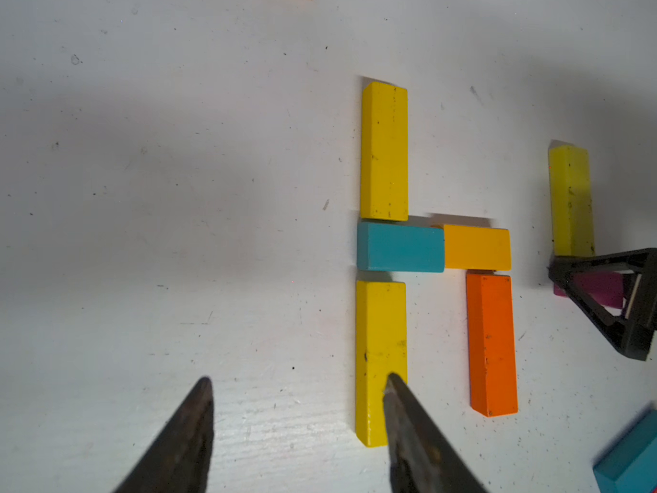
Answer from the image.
1. If we only count the gripper's forward direction, how far is the teal block seen at [395, 247] from the fingertips? Round it.
It's 0.12 m.
2. Along the gripper's forward direction, how far do the fingertips have left to the yellow wooden plank seen at [568, 159]? Round it.
Approx. 0.20 m.
3. The teal block seen at [395, 247]: left or right of the hand?
For the teal block seen at [395, 247], it's right.
4. gripper has to go right for the yellow wooden plank seen at [568, 159]?
yes
5. camera to the orange block seen at [491, 327] distance pls
Round it.
0.23 m.
6. distance left right from fingers to the yellow block seen at [379, 299]? Round it.
Probably 0.05 m right.
7. If we only count the gripper's forward direction, how far is the yellow block seen at [379, 299] from the fingertips? Round it.
Still 0.10 m.
8. Where is the orange block seen at [491, 327] left-right relative to the gripper fingers, and how far? Round it.
Just about 0.14 m right.
